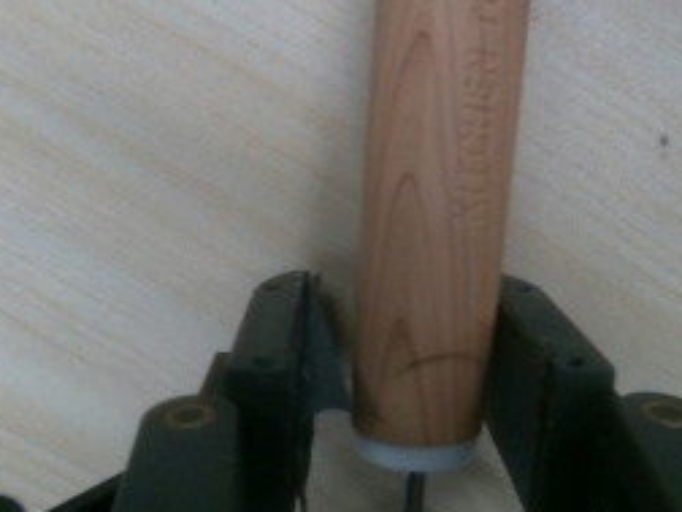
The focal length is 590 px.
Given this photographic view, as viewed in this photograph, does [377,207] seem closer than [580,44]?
Yes

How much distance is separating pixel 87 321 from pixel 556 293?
9.4 cm

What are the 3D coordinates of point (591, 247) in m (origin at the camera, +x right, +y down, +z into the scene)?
(0.048, -0.001, 0.113)

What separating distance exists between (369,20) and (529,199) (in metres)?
0.044

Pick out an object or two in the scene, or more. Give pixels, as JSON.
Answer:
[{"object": "wooden-handled mesh strainer", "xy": [442, 199]}]

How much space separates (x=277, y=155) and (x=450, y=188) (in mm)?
43

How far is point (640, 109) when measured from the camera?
107mm

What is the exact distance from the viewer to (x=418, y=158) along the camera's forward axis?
78 mm

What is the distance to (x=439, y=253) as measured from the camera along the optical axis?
0.079 m

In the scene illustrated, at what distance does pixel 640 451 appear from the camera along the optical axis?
0.061 metres

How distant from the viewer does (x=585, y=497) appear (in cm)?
7.4

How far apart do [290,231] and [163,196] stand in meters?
0.025

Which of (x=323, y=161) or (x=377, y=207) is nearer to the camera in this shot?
(x=377, y=207)

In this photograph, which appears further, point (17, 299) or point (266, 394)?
point (17, 299)

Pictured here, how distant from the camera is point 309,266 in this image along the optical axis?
0.115 metres

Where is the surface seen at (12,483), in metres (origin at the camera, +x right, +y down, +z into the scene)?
(-0.073, 0.050, 0.127)

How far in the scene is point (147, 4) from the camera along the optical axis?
106mm

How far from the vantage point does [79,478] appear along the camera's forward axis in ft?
0.415
